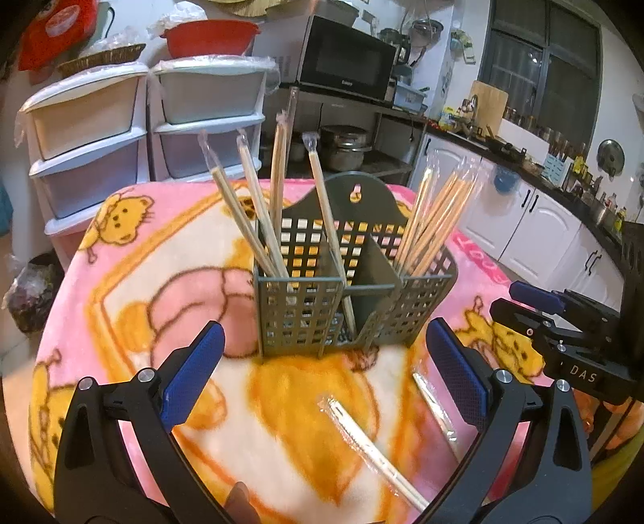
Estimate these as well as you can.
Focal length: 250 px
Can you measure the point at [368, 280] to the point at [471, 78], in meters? approximately 2.275 meters
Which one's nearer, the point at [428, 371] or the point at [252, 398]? the point at [252, 398]
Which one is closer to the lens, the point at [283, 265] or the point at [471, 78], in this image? the point at [283, 265]
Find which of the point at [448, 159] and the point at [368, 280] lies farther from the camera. the point at [448, 159]
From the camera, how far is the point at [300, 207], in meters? approximately 0.215 meters
